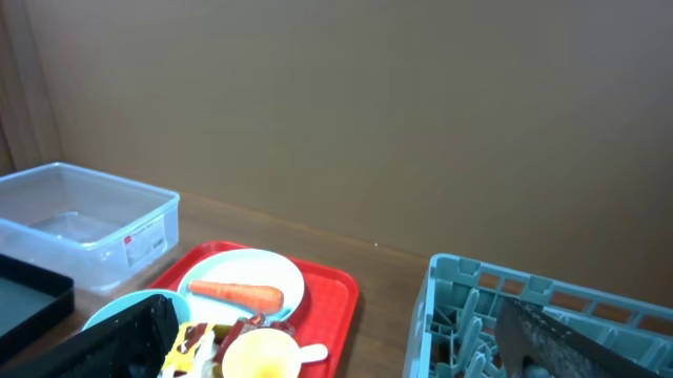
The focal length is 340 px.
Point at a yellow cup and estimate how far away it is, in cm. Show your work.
Location: (263, 356)
Endpoints: (225, 353), (300, 353)
Size in the image = 300 - 225 = 75 px
Actual size ~ 7.4 cm
Depth = focal length * actual size / size in the image = 340 * 7.4 / 75 = 33.5 cm
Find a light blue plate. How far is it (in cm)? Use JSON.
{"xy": [244, 267], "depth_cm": 57.7}
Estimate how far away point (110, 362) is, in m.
0.069
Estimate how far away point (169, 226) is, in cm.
58.6
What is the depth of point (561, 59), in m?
0.473
